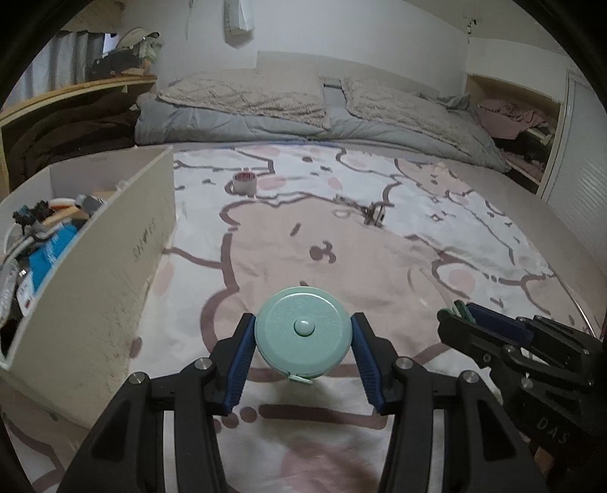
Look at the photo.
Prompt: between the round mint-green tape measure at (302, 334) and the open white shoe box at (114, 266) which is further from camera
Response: Of the round mint-green tape measure at (302, 334) and the open white shoe box at (114, 266), the more distant from the viewpoint is the open white shoe box.

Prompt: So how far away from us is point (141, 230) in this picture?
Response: The camera depth at point (141, 230) is 18.4 cm.

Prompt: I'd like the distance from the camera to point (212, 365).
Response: Judging by eye, point (212, 365) is 7.5 cm from the camera.

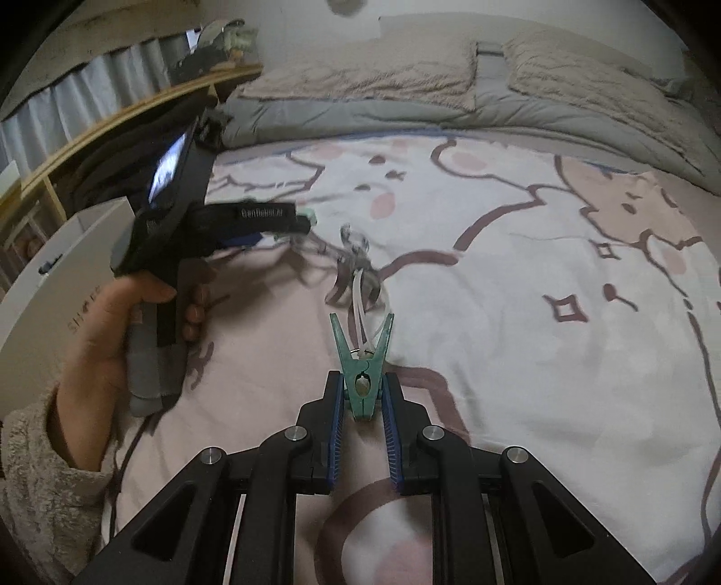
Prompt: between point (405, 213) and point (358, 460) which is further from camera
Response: Of point (405, 213) and point (358, 460), the more distant from the viewpoint is point (405, 213).

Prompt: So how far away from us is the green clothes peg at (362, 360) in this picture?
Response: The camera depth at the green clothes peg at (362, 360) is 12.5 cm.

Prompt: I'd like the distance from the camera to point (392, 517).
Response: Judging by eye, point (392, 517) is 9.2 cm from the camera.

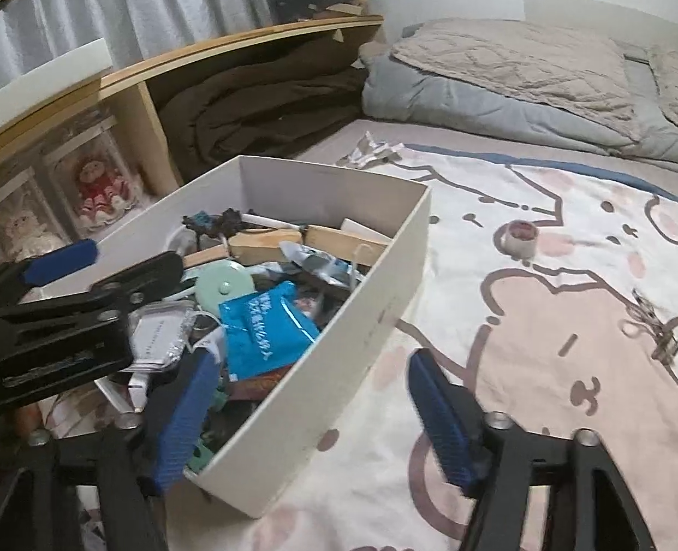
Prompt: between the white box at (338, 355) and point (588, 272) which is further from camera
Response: Of the white box at (338, 355) and point (588, 272), the more distant from the viewpoint is point (588, 272).

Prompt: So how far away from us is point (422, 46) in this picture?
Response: The camera depth at point (422, 46) is 73.1 cm.

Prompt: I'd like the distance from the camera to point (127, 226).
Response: Judging by eye, point (127, 226) is 30.5 cm from the camera.

